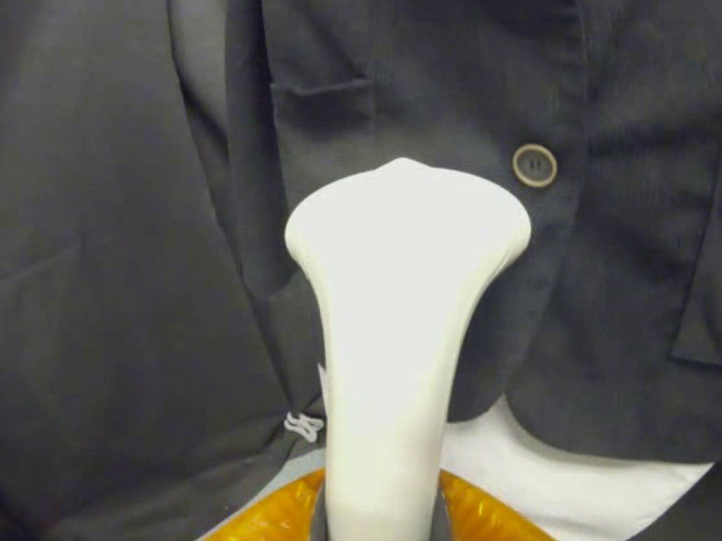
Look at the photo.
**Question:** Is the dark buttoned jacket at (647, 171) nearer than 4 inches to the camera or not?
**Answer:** Nope.

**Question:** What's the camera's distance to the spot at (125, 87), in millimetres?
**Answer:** 684 millimetres.

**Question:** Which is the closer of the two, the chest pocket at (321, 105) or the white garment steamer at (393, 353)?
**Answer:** The white garment steamer.

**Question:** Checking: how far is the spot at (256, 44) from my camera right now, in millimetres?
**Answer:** 271 millimetres.

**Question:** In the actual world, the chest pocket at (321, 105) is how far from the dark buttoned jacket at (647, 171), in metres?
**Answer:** 0.188 metres.

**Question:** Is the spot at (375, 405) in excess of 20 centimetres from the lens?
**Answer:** Nope.

